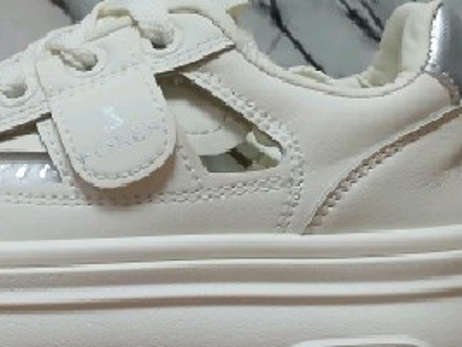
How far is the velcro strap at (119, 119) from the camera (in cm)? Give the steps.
Endpoints: (63, 147), (168, 107)
True size ≈ 3.2 cm
Apparent size = √((168 − 63)² + (147 − 107)²) = 112 px
Focal length ≈ 780 px
Depth = focal length × true size / apparent size = 780 × 3.2 / 112 = 22.3 cm
